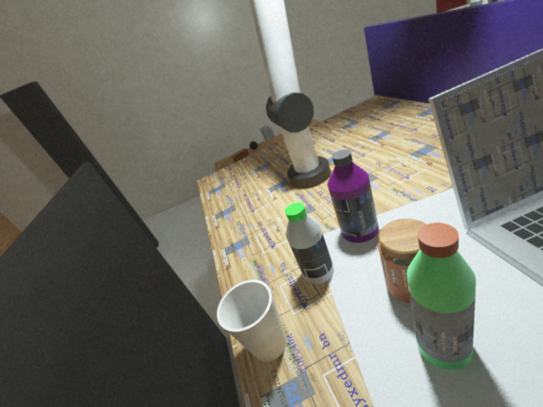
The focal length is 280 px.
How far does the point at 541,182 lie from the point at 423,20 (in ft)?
1.831

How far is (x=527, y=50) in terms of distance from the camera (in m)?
0.567

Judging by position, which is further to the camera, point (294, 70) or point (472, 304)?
point (294, 70)

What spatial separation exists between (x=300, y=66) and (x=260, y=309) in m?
2.581

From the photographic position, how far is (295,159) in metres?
0.698

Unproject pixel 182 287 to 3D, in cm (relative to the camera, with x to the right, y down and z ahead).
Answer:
(-36.8, 34.6, 116.5)

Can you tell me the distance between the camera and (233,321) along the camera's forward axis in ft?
1.265

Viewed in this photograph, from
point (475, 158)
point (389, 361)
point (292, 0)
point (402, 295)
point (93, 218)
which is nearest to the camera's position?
point (389, 361)

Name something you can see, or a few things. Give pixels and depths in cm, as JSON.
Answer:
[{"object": "cup", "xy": [248, 311], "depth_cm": 40.7}, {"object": "bottle", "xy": [308, 245], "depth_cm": 41.5}]

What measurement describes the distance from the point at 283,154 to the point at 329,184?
48.9 centimetres

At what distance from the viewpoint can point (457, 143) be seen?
1.314 feet

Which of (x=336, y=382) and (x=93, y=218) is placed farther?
(x=93, y=218)

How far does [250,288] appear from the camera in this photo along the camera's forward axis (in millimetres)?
393

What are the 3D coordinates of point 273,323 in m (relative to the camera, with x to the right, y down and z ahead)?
(0.003, 0.152, 0.356)

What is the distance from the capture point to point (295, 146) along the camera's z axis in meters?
0.673

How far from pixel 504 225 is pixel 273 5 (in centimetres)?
54.0

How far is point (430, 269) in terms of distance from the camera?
0.804ft

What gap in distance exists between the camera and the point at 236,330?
1.088 ft
